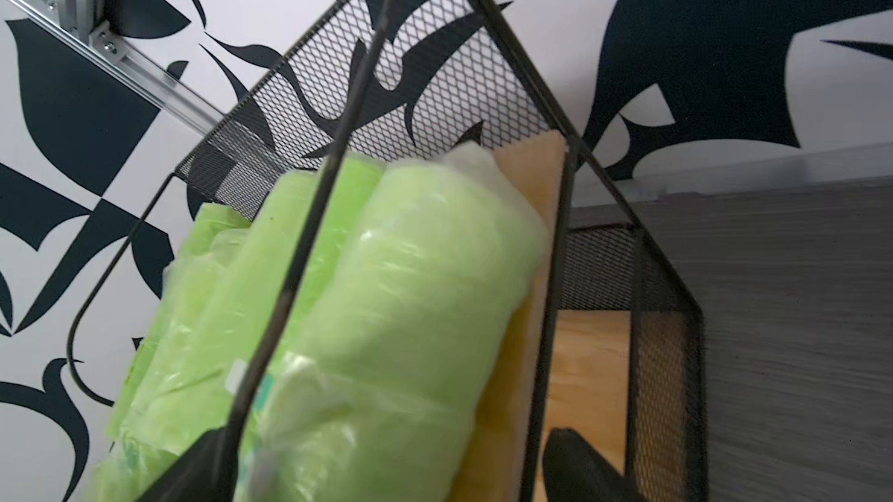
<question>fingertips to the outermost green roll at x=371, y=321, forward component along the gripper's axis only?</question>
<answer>The outermost green roll at x=371, y=321: 12mm.</answer>
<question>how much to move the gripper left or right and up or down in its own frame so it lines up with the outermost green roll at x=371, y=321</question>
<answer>Move the gripper 6mm to the left and 25mm up.</answer>
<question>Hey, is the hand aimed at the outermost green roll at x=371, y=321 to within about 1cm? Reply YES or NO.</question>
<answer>NO</answer>
